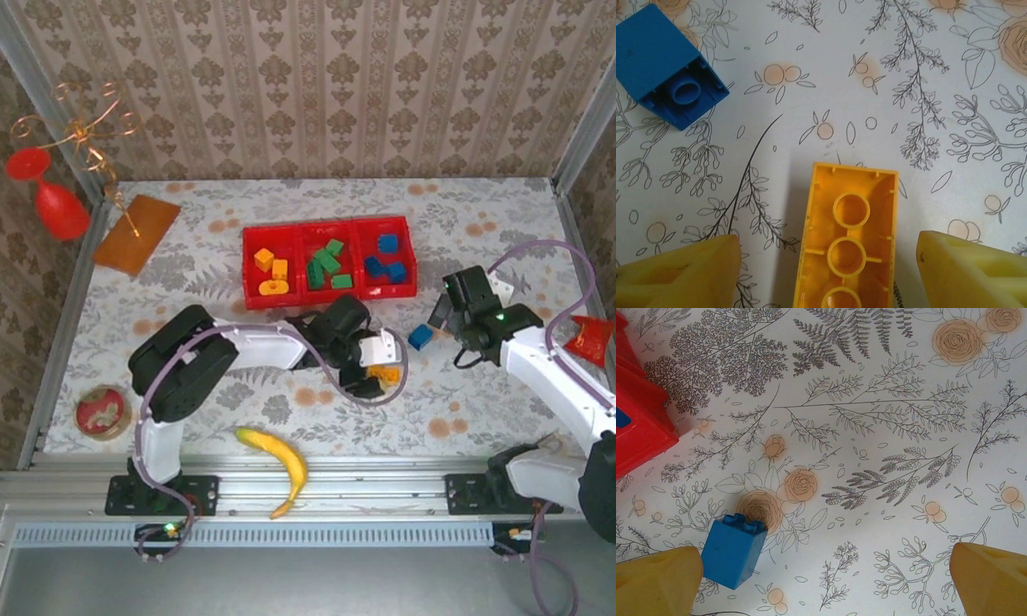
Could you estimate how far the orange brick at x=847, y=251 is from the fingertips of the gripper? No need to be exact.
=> 8 millimeters.
